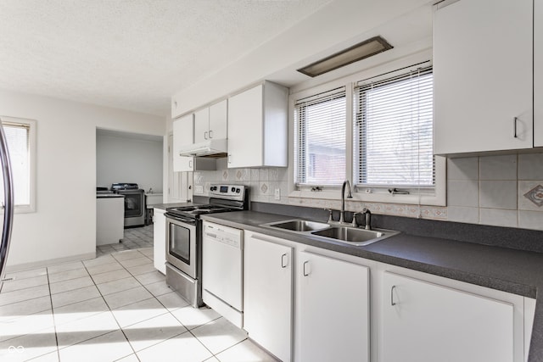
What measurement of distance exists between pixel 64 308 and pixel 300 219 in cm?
237

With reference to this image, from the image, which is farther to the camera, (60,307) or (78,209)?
(78,209)

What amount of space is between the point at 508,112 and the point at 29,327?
3482mm

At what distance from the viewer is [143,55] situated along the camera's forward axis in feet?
8.29

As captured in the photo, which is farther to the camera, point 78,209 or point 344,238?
point 78,209

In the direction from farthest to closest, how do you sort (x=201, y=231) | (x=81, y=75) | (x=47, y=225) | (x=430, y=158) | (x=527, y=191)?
(x=47, y=225) > (x=81, y=75) > (x=201, y=231) > (x=430, y=158) > (x=527, y=191)

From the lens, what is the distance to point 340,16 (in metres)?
1.72

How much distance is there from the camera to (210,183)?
3584 millimetres

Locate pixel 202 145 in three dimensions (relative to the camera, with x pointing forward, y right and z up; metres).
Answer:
(2.74, -0.72, 0.37)

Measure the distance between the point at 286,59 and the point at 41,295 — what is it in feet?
11.1

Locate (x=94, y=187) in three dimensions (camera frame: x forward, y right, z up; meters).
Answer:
(4.16, -2.78, -0.11)

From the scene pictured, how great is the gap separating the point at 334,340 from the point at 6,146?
5.35 ft

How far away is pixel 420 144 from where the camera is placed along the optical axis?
1.75 meters

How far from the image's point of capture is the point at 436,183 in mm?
1615

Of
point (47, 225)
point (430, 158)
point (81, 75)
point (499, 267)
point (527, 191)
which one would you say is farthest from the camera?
point (47, 225)

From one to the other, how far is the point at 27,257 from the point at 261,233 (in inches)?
146

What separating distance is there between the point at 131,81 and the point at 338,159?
8.70 feet

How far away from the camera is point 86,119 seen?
4.07 m

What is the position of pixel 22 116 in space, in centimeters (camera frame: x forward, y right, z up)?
(356, -335, 87)

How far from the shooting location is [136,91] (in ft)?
11.5

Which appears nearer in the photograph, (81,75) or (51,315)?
(51,315)

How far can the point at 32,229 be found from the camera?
3.63 meters

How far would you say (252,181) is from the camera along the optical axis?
9.57 feet
